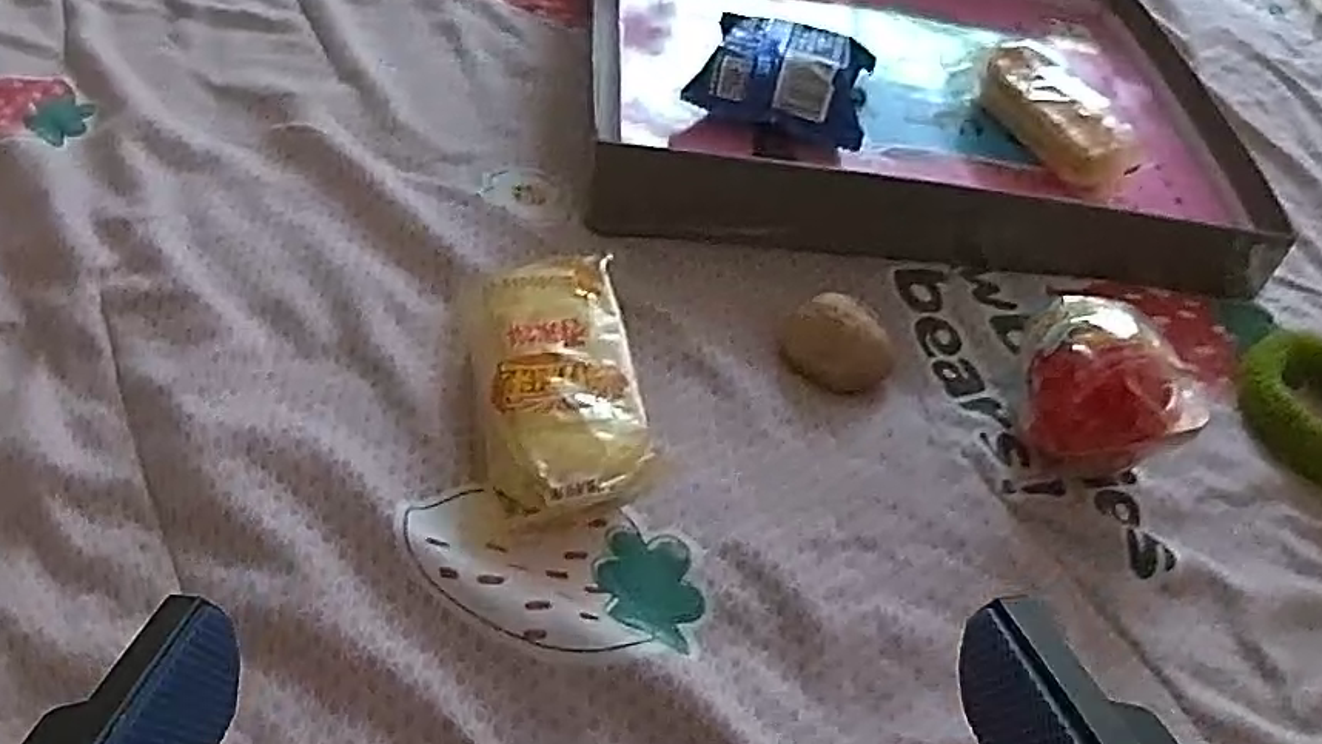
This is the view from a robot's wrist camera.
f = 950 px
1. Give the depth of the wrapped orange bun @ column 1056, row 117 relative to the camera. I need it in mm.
367 millimetres
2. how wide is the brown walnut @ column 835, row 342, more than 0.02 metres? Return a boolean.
true
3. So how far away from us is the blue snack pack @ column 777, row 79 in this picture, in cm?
36.0 centimetres
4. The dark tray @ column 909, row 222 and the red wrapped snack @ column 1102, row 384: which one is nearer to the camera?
the red wrapped snack
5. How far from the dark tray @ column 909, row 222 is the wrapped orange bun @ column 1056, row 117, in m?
0.102 metres
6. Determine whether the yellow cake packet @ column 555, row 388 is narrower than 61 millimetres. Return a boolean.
true
